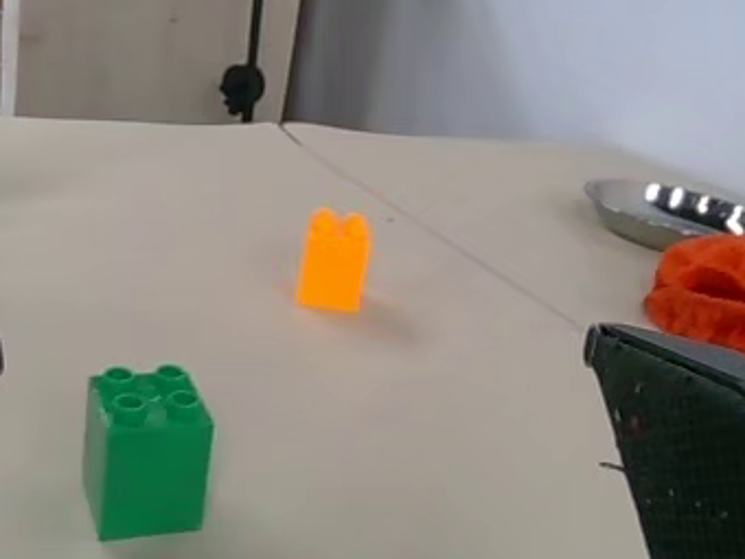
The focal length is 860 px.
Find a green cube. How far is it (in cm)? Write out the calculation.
Location: (147, 450)
Edges: (149, 373), (149, 533)
Size in pixels = 533 - 373 = 160 px
Actual size: about 4.8 cm
Distance from the camera = focal length * actual size / size in pixels = 860 * 4.8 / 160 = 25.8 cm
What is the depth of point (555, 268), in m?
0.542
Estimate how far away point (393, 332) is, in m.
0.417
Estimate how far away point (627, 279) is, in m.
0.544
